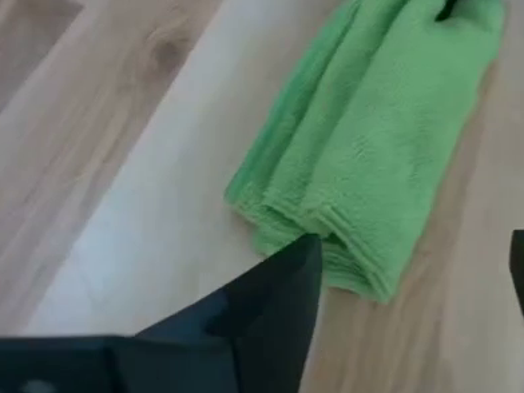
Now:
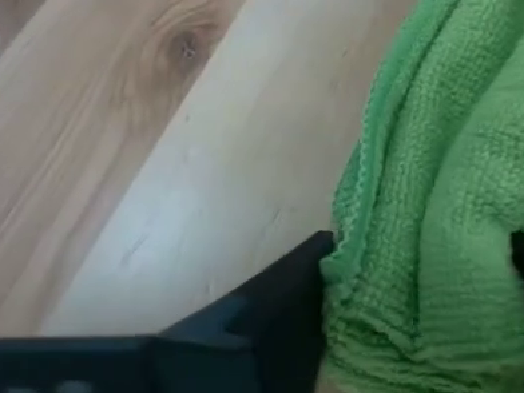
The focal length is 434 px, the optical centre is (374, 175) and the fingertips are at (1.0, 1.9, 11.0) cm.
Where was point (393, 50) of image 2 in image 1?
[307, 55]
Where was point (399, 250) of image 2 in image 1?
[298, 170]
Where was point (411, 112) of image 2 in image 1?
[318, 92]
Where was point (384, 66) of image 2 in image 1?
[300, 64]
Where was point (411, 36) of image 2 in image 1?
[317, 47]
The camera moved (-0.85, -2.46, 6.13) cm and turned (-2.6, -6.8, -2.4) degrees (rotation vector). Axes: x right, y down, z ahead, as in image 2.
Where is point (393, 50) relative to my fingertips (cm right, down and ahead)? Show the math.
In image 1: (307, 55)
Lens distortion: small
With the camera's turn undone = (307, 55) rotated by (2.6, 6.8, 2.4) degrees = (364, 33)
Shift in x = 364 - 393 = -29 px
Pixels from centre = 364 - 374 = -10 px
Depth = (focal length * move right - pixels from centre * move ahead) / shift = (434 * (-0.85) - (-10) * 6.13) / (-29) = (-368.9 - (-61.3)) / (-29) = -307.6 / (-29) = 10.6 cm
Right of the camera = (x - centre x) * depth / focal length = (393 - 374) * 10.6 / 434 = 0.5 cm
Down from the camera = (y - centre y) * depth / focal length = (50 - 175) * 10.6 / 434 = -3.1 cm
From the fingertips = (right, down, depth) - fingertips = (0.5, -3.1, 10.6) - (1.0, 1.9, 11.0) = (-0.5, -5.0, -0.4) cm
Between the fingers? no
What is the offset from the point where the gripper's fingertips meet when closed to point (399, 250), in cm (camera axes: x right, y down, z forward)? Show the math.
In image 1: (298, 170)
Lens distortion: small
With the camera's turn undone = (298, 170) rotated by (2.6, 6.8, 2.4) degrees = (351, 148)
Shift in y = 148 - 250 = -102 px
Pixels from centre = 148 - 175 = -27 px
Depth = (focal length * move down - pixels from centre * move ahead) / shift = (434 * (-2.46) - (-27) * 6.13) / (-102) = (-1067.64 - (-165.51)) / (-102) = -902.13 / (-102) = 8.8 cm
Right of the camera = (x - centre x) * depth / focal length = (399 - 374) * 8.8 / 434 = 0.5 cm
Down from the camera = (y - centre y) * depth / focal length = (250 - 175) * 8.8 / 434 = 1.5 cm
From the fingertips = (right, down, depth) - fingertips = (0.5, 1.5, 8.8) - (1.0, 1.9, 11.0) = (-0.5, -0.4, -2.2) cm
Between the fingers? maybe
